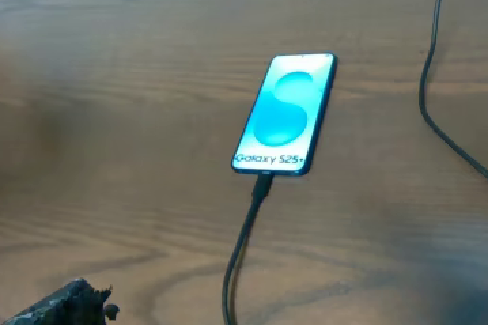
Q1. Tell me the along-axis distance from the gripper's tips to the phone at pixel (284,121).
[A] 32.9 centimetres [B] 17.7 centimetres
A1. [A] 32.9 centimetres

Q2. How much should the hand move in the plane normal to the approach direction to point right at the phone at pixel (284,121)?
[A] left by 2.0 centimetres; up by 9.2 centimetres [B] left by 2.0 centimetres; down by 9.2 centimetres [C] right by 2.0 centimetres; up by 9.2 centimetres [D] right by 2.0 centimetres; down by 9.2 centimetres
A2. [B] left by 2.0 centimetres; down by 9.2 centimetres

